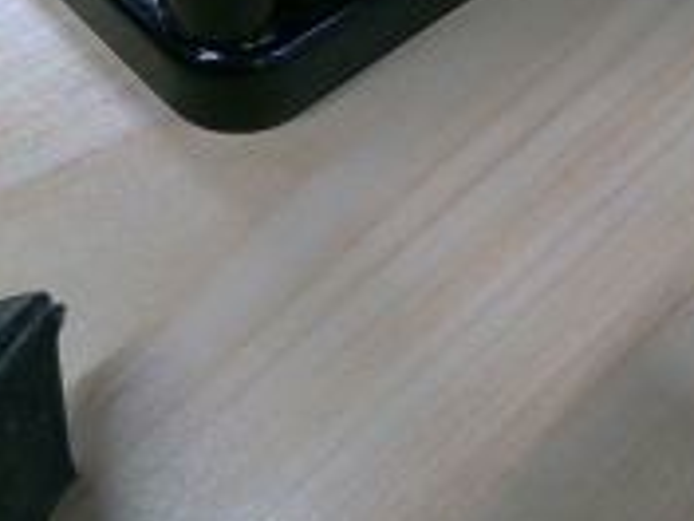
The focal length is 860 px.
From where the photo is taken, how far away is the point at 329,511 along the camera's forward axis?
99 mm

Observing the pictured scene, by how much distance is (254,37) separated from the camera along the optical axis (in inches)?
4.60

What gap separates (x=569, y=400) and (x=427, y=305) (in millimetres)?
21

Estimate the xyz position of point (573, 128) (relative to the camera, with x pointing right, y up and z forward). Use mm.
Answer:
(33, 19, 127)

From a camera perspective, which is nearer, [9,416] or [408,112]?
[9,416]

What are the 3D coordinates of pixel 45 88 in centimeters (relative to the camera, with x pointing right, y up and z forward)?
(-4.5, 2.6, 12.8)

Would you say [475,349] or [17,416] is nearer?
[17,416]

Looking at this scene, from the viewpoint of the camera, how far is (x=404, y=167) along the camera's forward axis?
122 millimetres

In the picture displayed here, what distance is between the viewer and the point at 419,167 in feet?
0.40

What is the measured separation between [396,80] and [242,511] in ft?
0.22

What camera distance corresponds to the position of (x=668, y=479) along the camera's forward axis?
0.10 m

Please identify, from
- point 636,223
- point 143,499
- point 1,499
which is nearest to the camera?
point 1,499

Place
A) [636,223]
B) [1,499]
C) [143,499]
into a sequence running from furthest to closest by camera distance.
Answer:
[636,223] > [143,499] > [1,499]

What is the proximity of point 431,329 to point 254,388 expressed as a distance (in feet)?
0.08

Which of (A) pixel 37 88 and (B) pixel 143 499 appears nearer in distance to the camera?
(B) pixel 143 499

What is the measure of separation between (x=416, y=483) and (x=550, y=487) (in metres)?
0.02

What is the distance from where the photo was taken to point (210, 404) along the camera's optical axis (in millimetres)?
105

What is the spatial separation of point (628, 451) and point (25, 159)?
90 mm

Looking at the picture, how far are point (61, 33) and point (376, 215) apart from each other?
2.30 inches

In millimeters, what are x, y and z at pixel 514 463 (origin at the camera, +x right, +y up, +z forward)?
(20, -24, 102)

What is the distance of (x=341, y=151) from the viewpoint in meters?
0.12

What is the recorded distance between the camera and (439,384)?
107 mm

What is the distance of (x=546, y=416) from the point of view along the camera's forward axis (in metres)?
0.10
